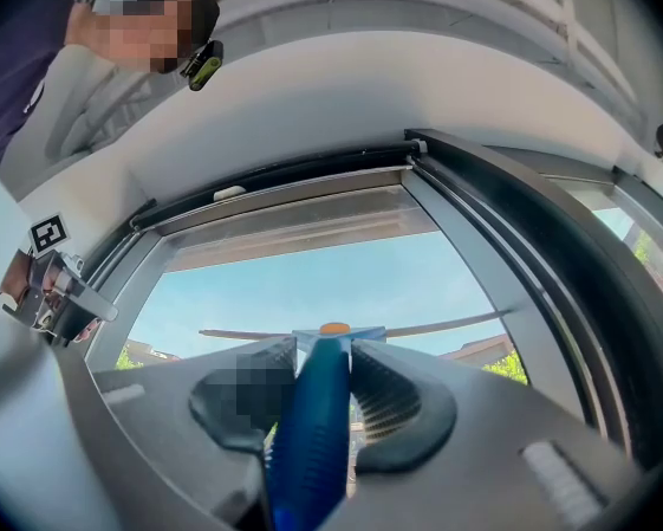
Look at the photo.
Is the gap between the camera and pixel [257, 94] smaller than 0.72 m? yes
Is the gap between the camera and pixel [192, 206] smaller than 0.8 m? yes
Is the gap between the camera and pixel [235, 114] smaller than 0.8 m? yes
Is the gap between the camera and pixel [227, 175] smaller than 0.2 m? no
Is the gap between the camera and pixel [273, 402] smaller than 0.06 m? no
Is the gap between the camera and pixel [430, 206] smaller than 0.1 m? no
